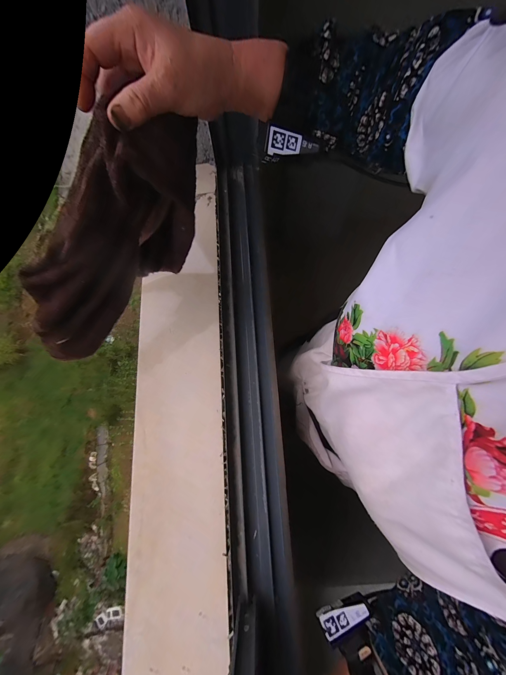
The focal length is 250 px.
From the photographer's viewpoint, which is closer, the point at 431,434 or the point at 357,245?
the point at 431,434

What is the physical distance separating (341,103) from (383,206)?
0.29 meters

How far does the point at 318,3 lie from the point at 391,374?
50.7cm

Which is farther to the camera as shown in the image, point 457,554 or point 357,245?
point 357,245

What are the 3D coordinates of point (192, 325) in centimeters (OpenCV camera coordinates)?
(-10.3, -2.1, 42.8)

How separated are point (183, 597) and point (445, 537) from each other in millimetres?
342

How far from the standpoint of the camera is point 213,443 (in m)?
0.37

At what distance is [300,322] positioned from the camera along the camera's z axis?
70.1 cm

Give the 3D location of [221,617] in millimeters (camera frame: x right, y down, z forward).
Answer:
(-40, 356, 317)

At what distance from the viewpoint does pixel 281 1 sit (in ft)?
1.16

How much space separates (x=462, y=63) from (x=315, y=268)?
0.45m

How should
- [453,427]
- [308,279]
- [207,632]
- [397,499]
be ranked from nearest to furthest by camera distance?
1. [453,427]
2. [397,499]
3. [207,632]
4. [308,279]

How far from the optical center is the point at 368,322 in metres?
0.21

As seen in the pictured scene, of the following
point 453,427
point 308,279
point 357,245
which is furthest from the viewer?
point 308,279

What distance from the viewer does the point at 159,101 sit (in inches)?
8.45

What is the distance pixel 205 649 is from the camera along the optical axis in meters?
0.31

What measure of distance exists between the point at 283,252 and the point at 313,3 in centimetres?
37.5

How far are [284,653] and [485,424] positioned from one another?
390 millimetres

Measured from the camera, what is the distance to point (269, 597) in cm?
31.7

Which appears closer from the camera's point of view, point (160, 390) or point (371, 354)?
point (371, 354)

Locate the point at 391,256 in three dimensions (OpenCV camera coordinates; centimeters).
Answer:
(10.6, -6.2, 19.1)

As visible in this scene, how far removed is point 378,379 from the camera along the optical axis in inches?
8.03

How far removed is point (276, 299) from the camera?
69.2cm
